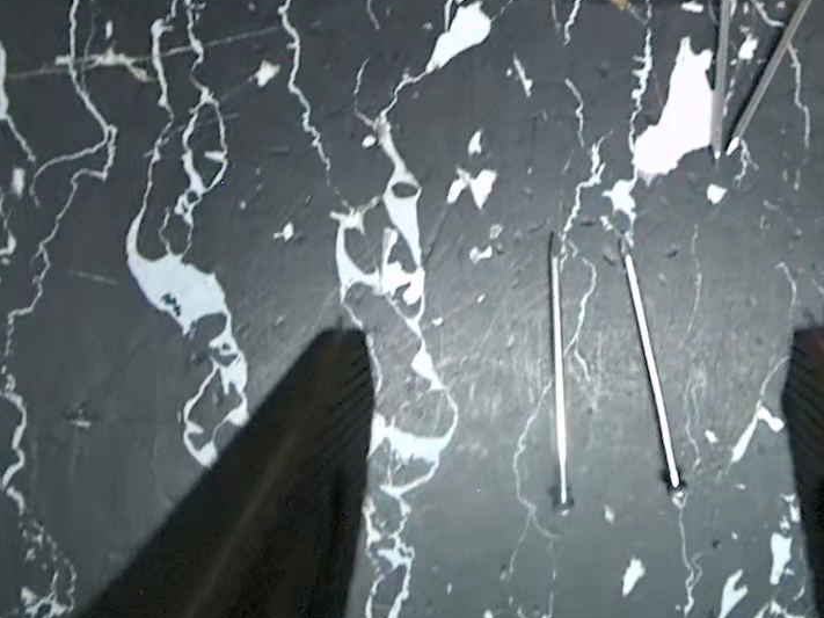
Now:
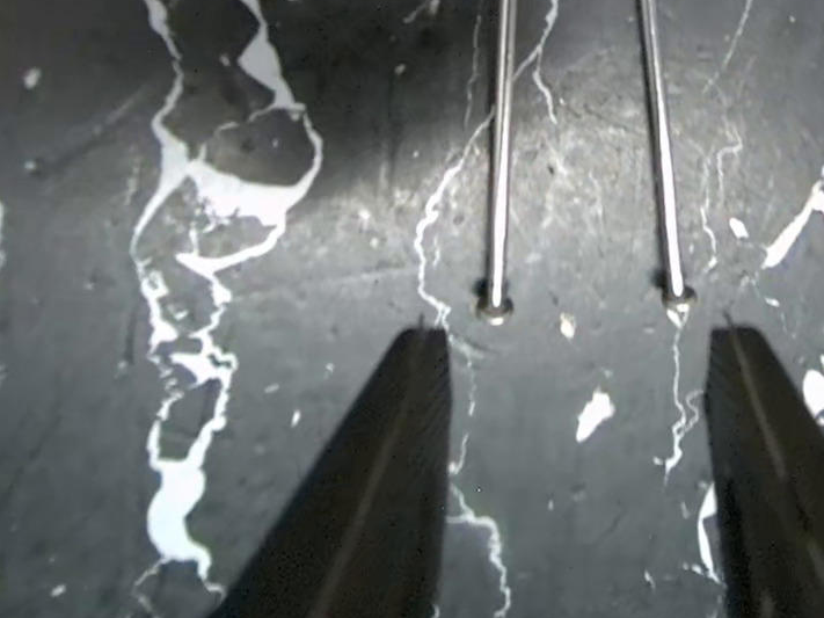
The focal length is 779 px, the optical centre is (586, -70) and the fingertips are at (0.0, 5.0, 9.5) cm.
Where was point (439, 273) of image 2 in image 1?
[528, 484]
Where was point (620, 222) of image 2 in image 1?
[635, 440]
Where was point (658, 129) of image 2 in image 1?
[652, 377]
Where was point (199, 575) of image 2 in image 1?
out of view
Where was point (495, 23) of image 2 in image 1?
[551, 324]
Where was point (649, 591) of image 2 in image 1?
out of view
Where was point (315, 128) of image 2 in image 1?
[454, 399]
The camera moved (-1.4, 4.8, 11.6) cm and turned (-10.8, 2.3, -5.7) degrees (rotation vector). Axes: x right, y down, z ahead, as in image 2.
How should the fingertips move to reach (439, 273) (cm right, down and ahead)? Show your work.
Same point in image 1: (528, 484)
Lens distortion: small, but non-square pixels can throw off triangulation
Depth ≈ 14.0 cm
Right of the camera ≈ -2.6 cm
Down from the camera ≈ 5.8 cm
From the fingertips = (right, down, depth) - fingertips = (-2.6, 5.8, 14.0) - (0.0, 5.0, 9.5) = (-2.6, 0.8, 4.5) cm
Would closing now pinch that exact spot? no
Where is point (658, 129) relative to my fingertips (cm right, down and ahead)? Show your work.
Same point in image 1: (652, 377)
Lens distortion: small
Without the rotation = (652, 377) rotated by (10.8, -2.3, 5.7) degrees = (582, 201)
Shift in x = 582 - 658 = -76 px
Pixels from centre = 582 - 586 = -4 px
Depth = (focal length · move right - pixels from centre · move ahead) / shift = (779 · (-1.4) - (-4) · 11.6) / (-76) = (-1090.6 - (-46.4)) / (-76) = -1044.2 / (-76) = 13.7 cm
Right of the camera ≈ 1.3 cm
Down from the camera ≈ 3.3 cm
From the fingertips = (right, down, depth) - fingertips = (1.3, 3.3, 13.7) - (0.0, 5.0, 9.5) = (1.3, -1.7, 4.2) cm
Would closing now pinch that exact spot? no
